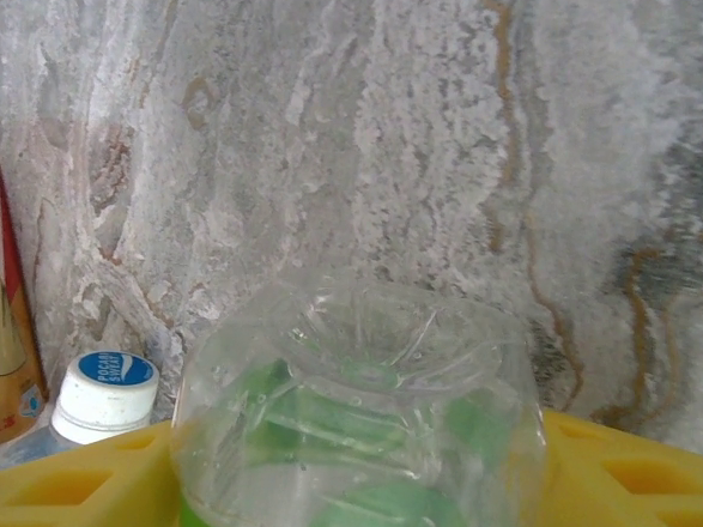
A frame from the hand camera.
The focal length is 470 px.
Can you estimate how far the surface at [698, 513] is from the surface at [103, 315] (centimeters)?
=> 19.1 cm
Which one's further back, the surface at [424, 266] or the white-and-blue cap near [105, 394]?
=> The white-and-blue cap near [105, 394]
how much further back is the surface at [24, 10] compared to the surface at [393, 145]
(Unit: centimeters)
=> 6.2 cm
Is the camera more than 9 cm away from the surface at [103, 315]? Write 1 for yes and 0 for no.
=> 1
